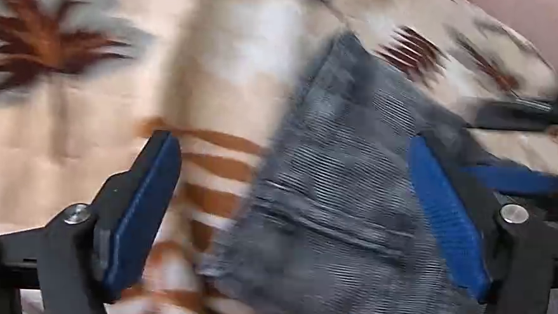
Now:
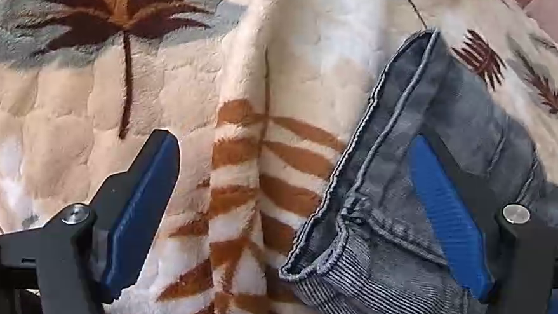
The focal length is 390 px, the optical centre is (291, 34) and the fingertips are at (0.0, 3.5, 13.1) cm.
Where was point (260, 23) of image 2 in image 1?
[172, 49]
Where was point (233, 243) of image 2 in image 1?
[162, 245]
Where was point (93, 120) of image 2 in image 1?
[33, 150]
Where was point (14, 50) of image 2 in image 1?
out of view
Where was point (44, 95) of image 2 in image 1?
out of view
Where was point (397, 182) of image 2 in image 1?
[334, 180]
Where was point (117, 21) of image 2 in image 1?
[47, 62]
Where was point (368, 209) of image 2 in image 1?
[298, 207]
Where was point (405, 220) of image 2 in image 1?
[348, 214]
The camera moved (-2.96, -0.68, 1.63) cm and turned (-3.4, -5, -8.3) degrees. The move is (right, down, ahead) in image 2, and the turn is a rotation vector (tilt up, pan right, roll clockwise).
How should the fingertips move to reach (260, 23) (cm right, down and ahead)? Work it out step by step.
Same point in image 1: (172, 49)
Lens distortion: too large to triangulate
Depth by eye: about 17.9 cm
Right of the camera = (x - centre x) * depth / focal length = (260 - 291) * 17.9 / 390 = -1.4 cm
Down from the camera = (y - centre y) * depth / focal length = (23 - 34) * 17.9 / 390 = -0.5 cm
Offset = (right, down, depth) - fingertips = (-1.4, -0.5, 17.9) - (0.0, 3.5, 13.1) = (-1.4, -4.0, 4.8) cm
Between the fingers? no
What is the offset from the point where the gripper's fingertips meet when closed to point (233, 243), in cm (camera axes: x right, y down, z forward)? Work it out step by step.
Same point in image 1: (162, 245)
Lens distortion: too large to triangulate
Depth by eye: about 12.1 cm
Right of the camera: about -2.0 cm
Down from the camera: about 7.3 cm
Offset = (right, down, depth) - fingertips = (-2.0, 7.3, 12.1) - (0.0, 3.5, 13.1) = (-2.0, 3.8, -1.0) cm
Between the fingers? no
